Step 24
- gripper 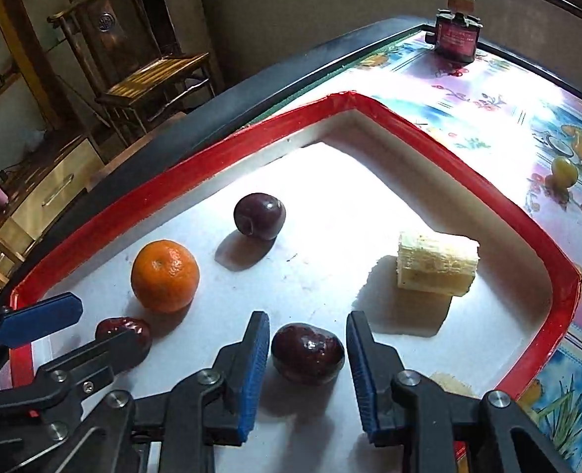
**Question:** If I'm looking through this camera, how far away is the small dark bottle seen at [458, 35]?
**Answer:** 0.261m.

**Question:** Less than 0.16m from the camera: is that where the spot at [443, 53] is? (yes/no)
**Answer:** No.

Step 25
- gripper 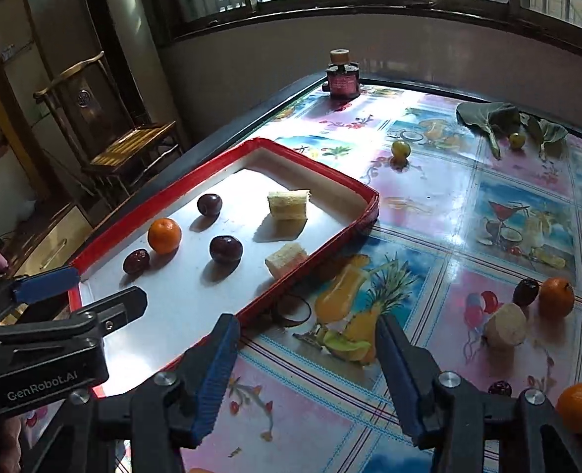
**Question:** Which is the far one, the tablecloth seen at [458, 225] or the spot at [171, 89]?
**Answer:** The spot at [171, 89].

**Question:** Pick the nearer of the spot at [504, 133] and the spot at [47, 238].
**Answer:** The spot at [504, 133].

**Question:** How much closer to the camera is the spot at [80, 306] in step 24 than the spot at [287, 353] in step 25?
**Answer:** 0.064m.

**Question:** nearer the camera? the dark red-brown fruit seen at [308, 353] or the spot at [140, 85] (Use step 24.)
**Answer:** The dark red-brown fruit seen at [308, 353].

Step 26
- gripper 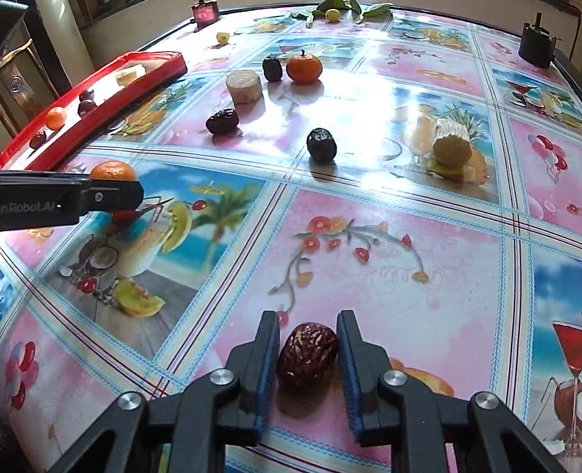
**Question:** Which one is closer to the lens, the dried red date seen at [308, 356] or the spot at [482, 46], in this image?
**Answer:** The dried red date seen at [308, 356].

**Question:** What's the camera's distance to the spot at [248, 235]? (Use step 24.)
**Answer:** 0.160m.

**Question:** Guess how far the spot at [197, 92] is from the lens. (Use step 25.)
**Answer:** 1.667m.

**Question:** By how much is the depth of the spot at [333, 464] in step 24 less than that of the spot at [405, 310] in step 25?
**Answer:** 0.110m.

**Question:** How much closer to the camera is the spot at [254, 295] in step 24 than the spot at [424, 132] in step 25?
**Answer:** 0.228m.

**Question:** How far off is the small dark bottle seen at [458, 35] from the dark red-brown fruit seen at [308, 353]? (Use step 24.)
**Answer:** 0.372m.

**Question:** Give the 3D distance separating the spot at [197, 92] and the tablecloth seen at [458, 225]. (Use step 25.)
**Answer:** 1.817m.

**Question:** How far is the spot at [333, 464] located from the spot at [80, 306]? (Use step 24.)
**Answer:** 0.155m.

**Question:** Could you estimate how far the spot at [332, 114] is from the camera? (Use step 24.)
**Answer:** 0.207m.

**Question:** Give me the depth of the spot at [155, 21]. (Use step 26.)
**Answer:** 1.223m.

